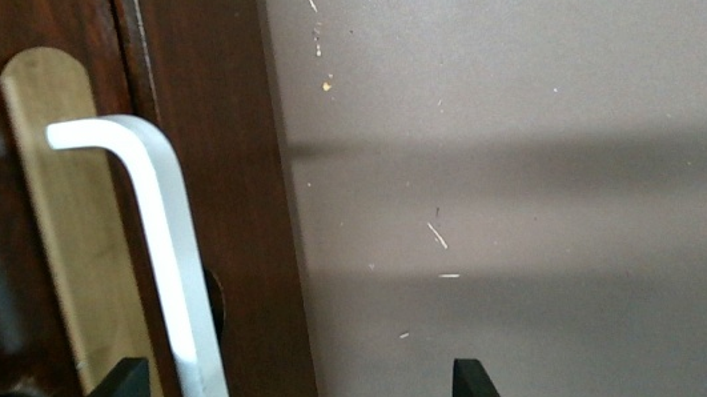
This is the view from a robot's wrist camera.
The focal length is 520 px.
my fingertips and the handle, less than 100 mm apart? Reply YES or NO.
YES
